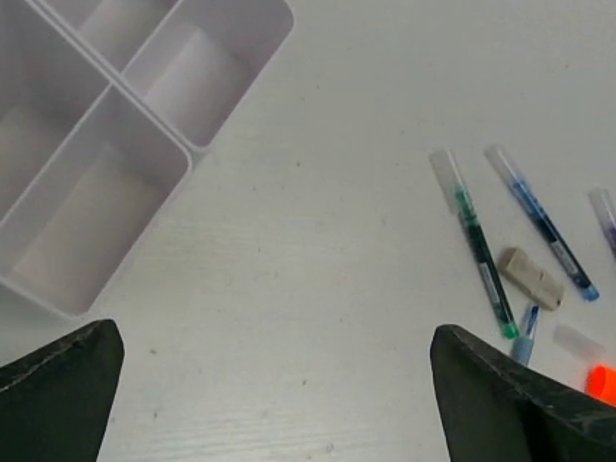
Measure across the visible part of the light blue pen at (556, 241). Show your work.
True span ≈ 14.3 cm
Endpoints: (490, 145), (596, 298)
Span in the image = sqrt((596 - 490)^2 + (298 - 145)^2) = 186 px
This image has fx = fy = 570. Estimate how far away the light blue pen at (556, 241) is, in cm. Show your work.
Depth = focal length * true span / span in the image = 570 * 14.3 / 186 = 43.8 cm
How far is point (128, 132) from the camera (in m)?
0.28
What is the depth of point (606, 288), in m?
0.45
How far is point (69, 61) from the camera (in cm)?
24.1
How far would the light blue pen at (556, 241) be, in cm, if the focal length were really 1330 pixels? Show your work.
Depth = focal length * true span / span in the image = 1330 * 14.3 / 186 = 102.3 cm
